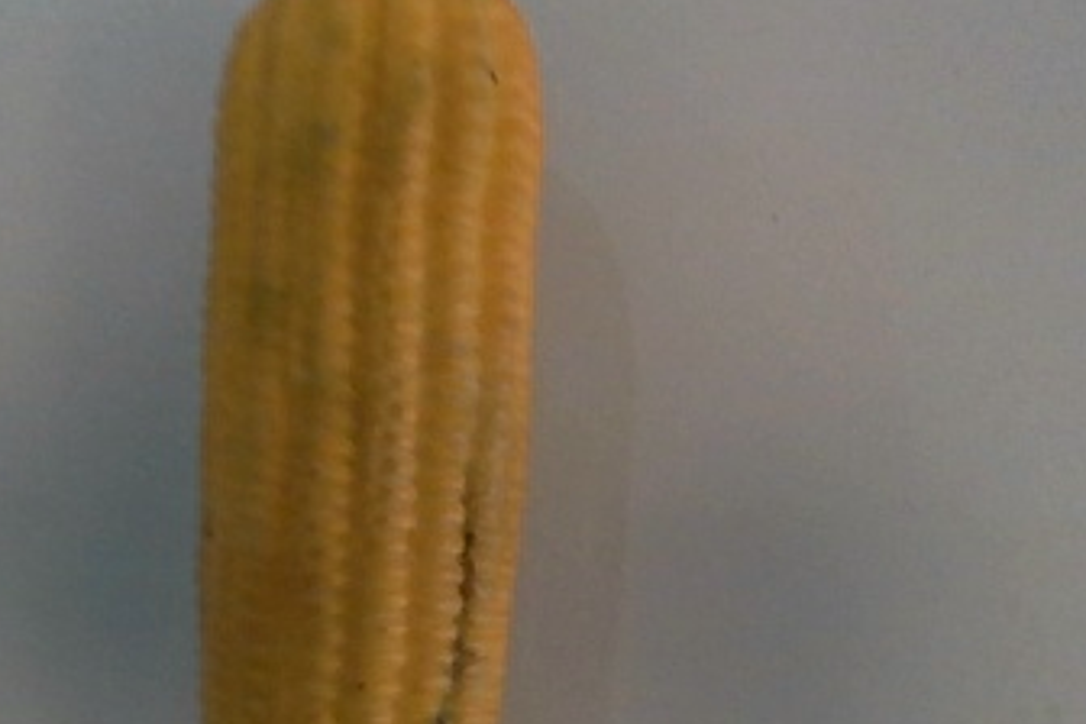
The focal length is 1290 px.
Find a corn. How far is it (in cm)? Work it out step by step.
Pixel: (379, 108)
Endpoints: (206, 466), (522, 481)
Apparent size = sqrt((522 - 206)^2 + (481 - 466)^2) = 316 px
True size: about 4.5 cm
Depth = focal length * true size / apparent size = 1290 * 4.5 / 316 = 18.4 cm
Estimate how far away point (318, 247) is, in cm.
17.4
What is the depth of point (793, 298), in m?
0.218
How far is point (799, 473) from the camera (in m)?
0.218
